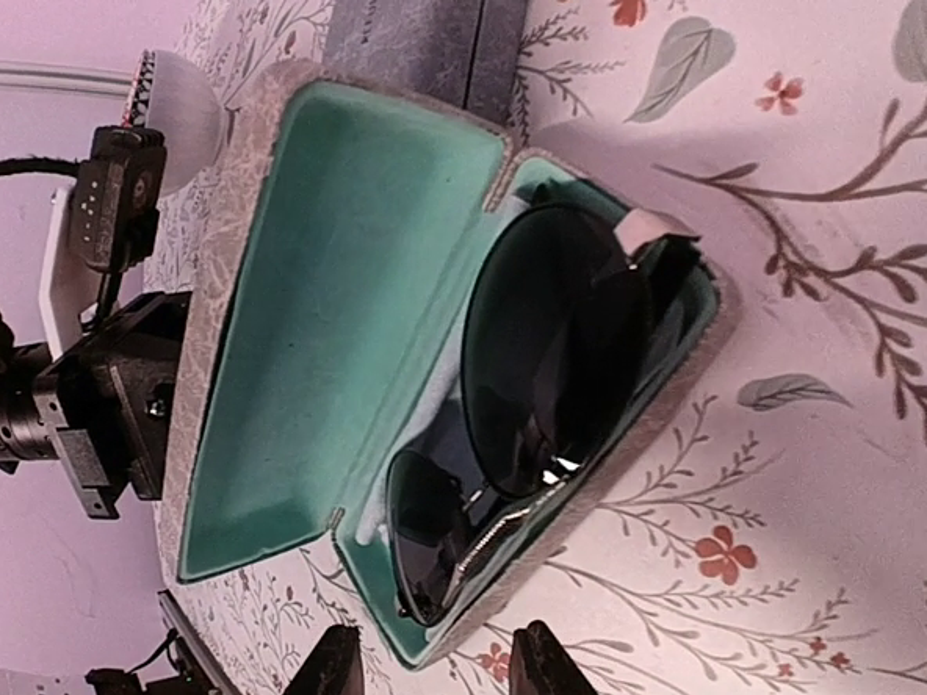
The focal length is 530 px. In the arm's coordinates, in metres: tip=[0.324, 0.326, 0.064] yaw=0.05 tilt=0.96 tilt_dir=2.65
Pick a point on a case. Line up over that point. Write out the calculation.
Case: pixel (343, 251)
Spot straight below the gripper: (600, 569)
Offset right in the image ≈ -0.034 m
Offset up in the image ≈ 0.081 m
Image right, in the arm's axes = (cos(yaw), sin(yaw)) = (cos(0.05), sin(0.05)) = (0.999, 0.050)
Image up, in the arm's axes = (-sin(yaw), cos(yaw)) = (-0.050, 0.999)
Move = offset right × image right + offset up × image up = -0.034 × (0.999, 0.050) + 0.081 × (-0.050, 0.999) = (-0.038, 0.079) m
Goal = tip + move = (0.324, 0.326) + (-0.038, 0.079) = (0.286, 0.405) m
Length of the move = √((-0.038)² + 0.079²) = 0.088 m
Lined up already (within 0.02 m)? 0.088 ≥ 0.02, so no
